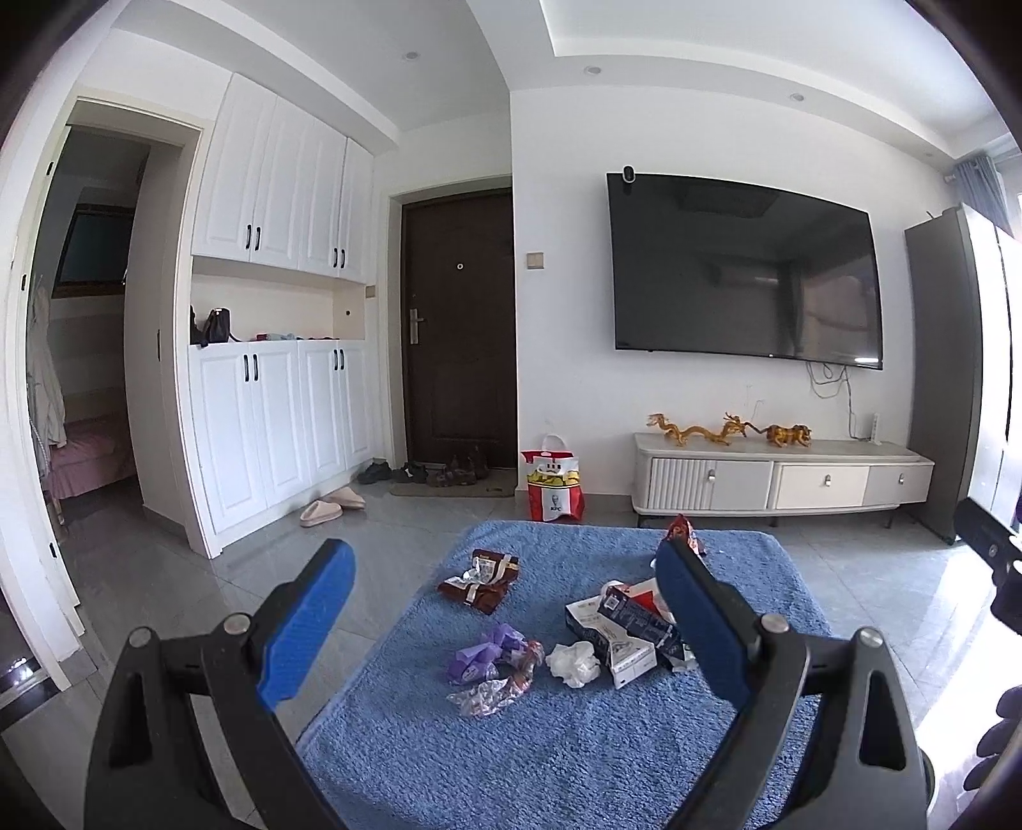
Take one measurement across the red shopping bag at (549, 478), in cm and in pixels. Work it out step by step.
Physical size ≈ 24.6 cm
Edge pixels: (527, 482), (579, 475)
Apparent size = √((579 - 527)² + (482 - 475)²) = 52 px
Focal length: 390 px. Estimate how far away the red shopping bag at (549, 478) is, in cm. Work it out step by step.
Distance = focal length × physical size / apparent size = 390 × 24.6 / 52 = 184.5 cm
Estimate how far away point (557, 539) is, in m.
0.698
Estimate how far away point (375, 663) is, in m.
0.382
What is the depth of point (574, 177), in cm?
167.5
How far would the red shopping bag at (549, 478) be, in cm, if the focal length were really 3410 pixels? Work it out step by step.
Distance = focal length × physical size / apparent size = 3410 × 24.6 / 52 = 1613.2 cm
